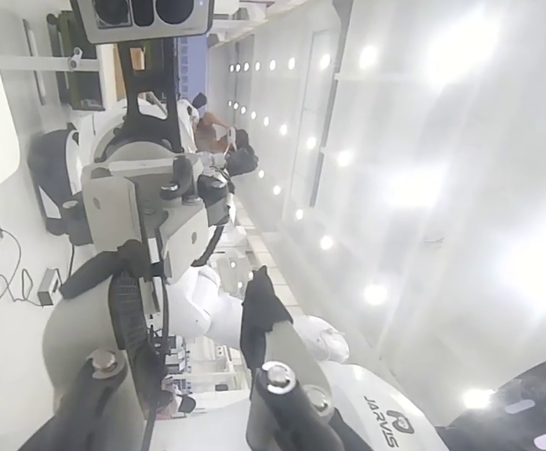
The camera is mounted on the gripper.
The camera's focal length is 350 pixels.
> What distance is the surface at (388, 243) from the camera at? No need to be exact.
550 cm.
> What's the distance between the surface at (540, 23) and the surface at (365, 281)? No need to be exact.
My estimate is 328 cm.
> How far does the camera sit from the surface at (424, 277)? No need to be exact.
509 cm.
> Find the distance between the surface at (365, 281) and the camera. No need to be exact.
573 cm or so.
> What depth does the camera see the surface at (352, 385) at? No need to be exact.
Somewhere near 48 cm.
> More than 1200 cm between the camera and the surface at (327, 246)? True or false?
false
